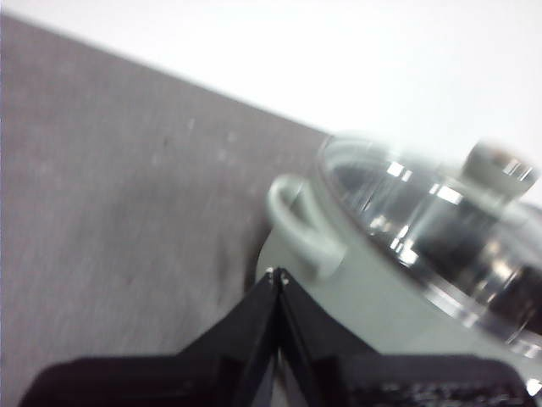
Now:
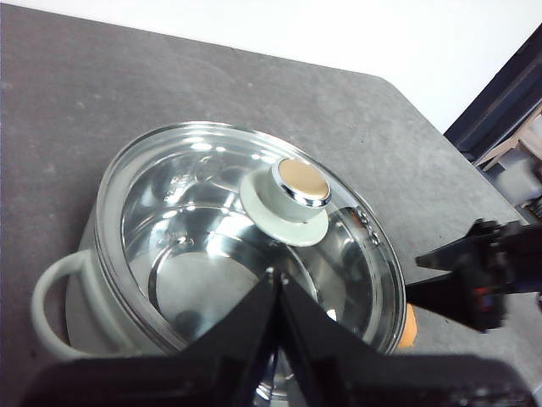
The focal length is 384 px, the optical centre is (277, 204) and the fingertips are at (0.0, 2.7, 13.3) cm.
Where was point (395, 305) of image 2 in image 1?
out of view
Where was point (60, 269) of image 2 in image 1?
[285, 187]
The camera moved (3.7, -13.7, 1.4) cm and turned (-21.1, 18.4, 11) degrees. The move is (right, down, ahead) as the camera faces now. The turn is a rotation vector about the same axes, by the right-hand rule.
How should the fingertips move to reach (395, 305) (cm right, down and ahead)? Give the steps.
Same point in image 1: out of view, so can't triangulate
Depth ~ 30.0 cm
Right of the camera = (x - centre x) * depth / focal length = (395 - 277) * 30.0 / 384 = 9.2 cm
Down from the camera = (y - centre y) * depth / focal length = (305 - 204) * 30.0 / 384 = 7.9 cm
Offset = (right, down, depth) - fingertips = (9.2, 7.9, 30.0) - (0.0, 2.7, 13.3) = (9.2, 5.2, 16.7) cm
If I closed now, would that point be between the fingertips? no
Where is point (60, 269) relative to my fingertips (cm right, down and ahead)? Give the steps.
Same point in image 1: (285, 187)
Lens distortion: small
Without the rotation = (285, 187) rotated by (21.1, -18.4, -11) degrees = (133, 42)
Disparity in y = 42 - 269 = -227 px
Pixels from centre = 42 - 204 = -162 px
Depth = (focal length * move down - pixels from centre * move ahead) / disparity = (384 * (-13.7) - (-162) * 1.4) / (-227) = (-5260.8 - (-226.8)) / (-227) = -5034 / (-227) = 22.2 cm
Right of the camera ~ -12.4 cm
Down from the camera ~ 3.7 cm
Offset = (right, down, depth) - fingertips = (-12.4, 3.7, 22.2) - (0.0, 2.7, 13.3) = (-12.4, 1.0, 8.9) cm
If I closed now, would that point be between the fingertips? no
